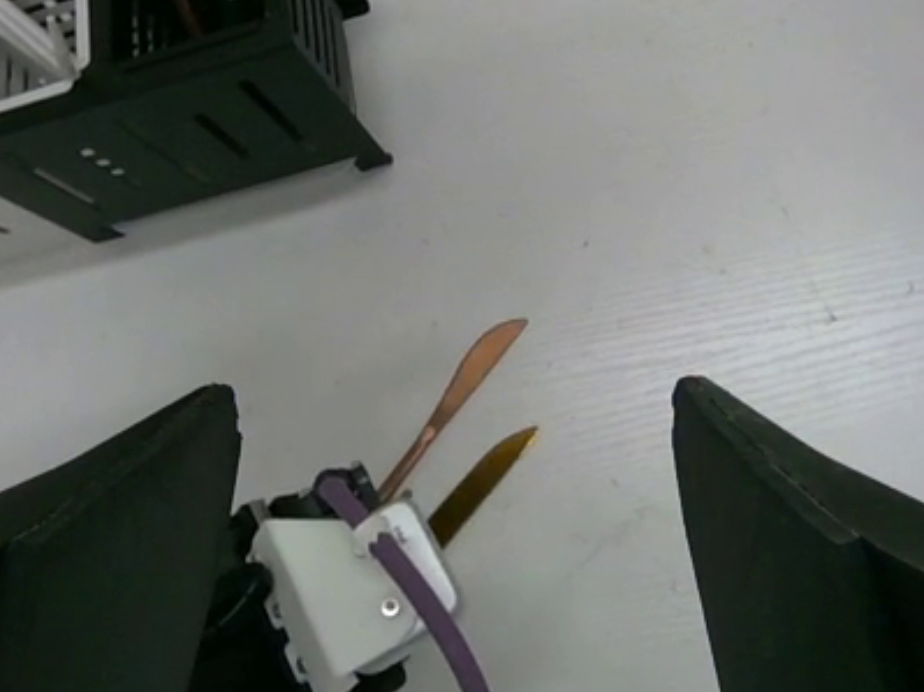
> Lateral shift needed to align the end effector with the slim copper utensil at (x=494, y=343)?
1.0cm to the right to line up with the slim copper utensil at (x=494, y=343).
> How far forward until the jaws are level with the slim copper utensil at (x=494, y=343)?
19.2cm more.
